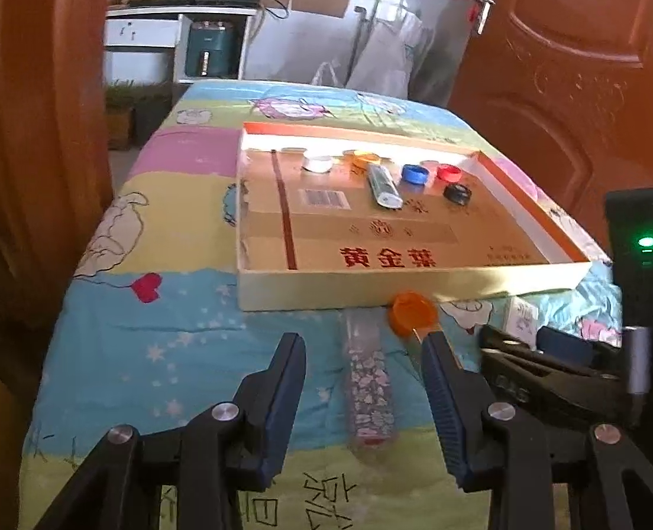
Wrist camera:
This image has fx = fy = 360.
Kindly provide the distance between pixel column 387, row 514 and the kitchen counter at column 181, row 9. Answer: As the crow flies, pixel column 387, row 514 to the kitchen counter at column 181, row 9 is 175.4 centimetres.
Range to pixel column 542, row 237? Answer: In camera coordinates, pixel column 542, row 237 has a depth of 32.6 centimetres.
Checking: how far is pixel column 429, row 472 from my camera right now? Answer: By my estimate, pixel column 429, row 472 is 15.4 centimetres from the camera.
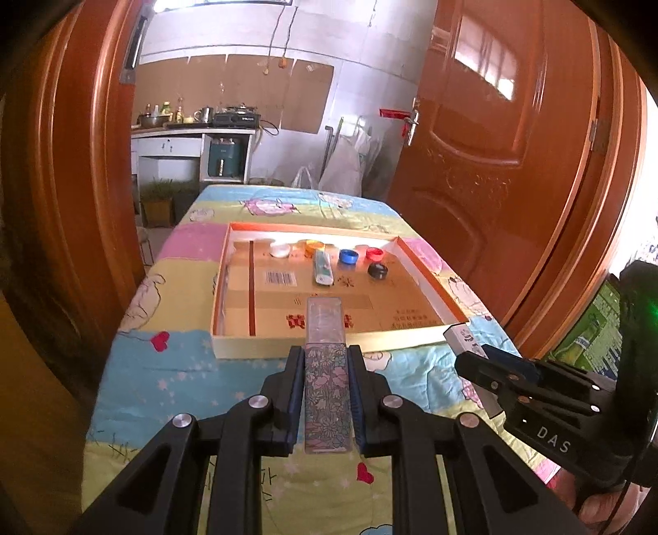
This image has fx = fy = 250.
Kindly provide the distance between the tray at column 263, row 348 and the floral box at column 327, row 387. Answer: As the crow flies, the tray at column 263, row 348 to the floral box at column 327, row 387 is 12.7 centimetres.
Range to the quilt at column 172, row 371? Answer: In camera coordinates, the quilt at column 172, row 371 has a depth of 18.8 centimetres.
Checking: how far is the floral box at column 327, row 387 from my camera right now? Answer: By my estimate, the floral box at column 327, row 387 is 10.3 centimetres from the camera.
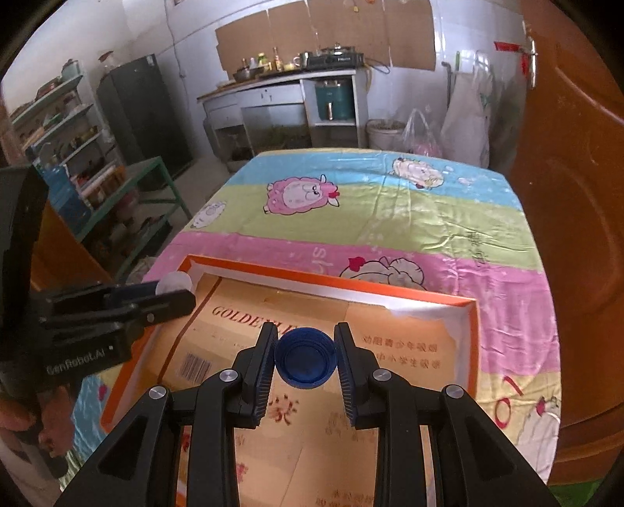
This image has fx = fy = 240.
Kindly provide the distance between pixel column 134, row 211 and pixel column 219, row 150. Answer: As the crow flies, pixel column 134, row 211 to pixel column 219, row 150 is 92.0 centimetres.
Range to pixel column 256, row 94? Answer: In camera coordinates, pixel column 256, row 94 has a depth of 128.0 centimetres.
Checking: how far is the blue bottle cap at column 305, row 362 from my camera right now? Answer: By my estimate, the blue bottle cap at column 305, row 362 is 11.3 centimetres from the camera.
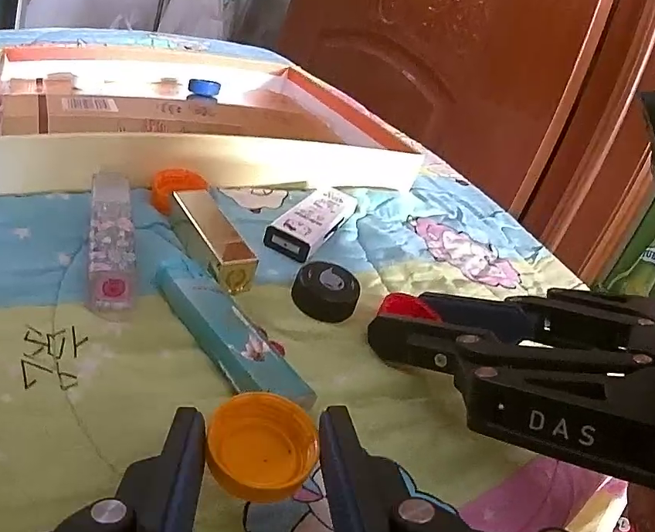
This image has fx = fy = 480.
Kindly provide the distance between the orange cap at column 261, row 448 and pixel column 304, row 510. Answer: As the crow flies, the orange cap at column 261, row 448 to pixel column 304, row 510 is 3.3 centimetres.
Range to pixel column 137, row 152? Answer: In camera coordinates, pixel column 137, row 152 has a depth of 23.2 centimetres.
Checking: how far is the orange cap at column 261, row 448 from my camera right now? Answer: By my estimate, the orange cap at column 261, row 448 is 11.3 centimetres from the camera.
